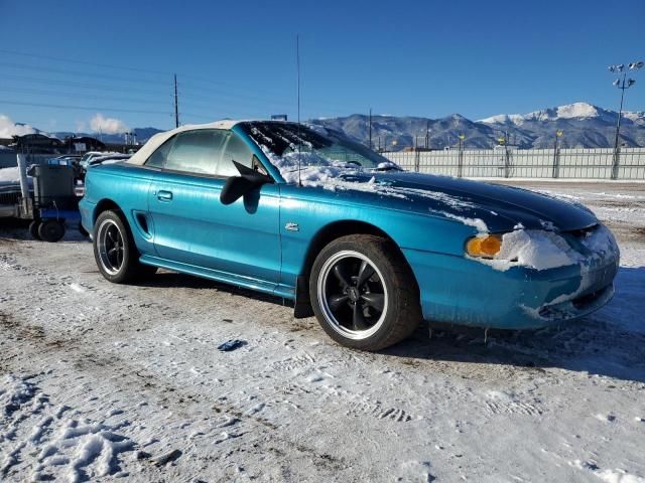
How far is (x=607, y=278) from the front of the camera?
111 inches

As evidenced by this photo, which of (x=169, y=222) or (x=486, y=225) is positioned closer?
(x=486, y=225)

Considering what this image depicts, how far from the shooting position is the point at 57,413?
81.5 inches

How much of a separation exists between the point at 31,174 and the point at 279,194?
523 cm

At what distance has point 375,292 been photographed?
9.23ft

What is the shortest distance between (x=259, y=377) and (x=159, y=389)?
1.53ft

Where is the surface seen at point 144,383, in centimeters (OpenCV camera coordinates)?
(-85, 68, 237)

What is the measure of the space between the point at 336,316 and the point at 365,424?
945 millimetres

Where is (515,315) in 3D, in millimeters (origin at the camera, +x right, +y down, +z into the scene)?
(933, 358, 2410)

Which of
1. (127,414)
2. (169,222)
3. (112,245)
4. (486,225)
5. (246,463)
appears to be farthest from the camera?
(112,245)

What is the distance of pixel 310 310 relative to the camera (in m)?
3.10

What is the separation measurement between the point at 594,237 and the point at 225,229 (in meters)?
2.26

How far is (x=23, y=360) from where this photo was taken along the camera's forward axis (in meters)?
2.65

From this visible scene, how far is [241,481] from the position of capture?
1.64m

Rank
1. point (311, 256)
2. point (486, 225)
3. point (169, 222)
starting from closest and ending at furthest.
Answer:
point (486, 225)
point (311, 256)
point (169, 222)

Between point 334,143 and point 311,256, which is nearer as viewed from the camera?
point 311,256

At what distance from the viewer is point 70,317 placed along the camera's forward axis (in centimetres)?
339

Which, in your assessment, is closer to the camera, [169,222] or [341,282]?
[341,282]

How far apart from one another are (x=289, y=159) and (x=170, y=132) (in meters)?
1.42

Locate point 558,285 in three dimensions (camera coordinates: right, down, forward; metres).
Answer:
(1.15, 0.21, 2.42)

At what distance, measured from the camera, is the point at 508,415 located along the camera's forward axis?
2.10 metres

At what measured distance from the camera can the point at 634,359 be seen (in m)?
2.66

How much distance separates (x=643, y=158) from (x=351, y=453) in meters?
31.4
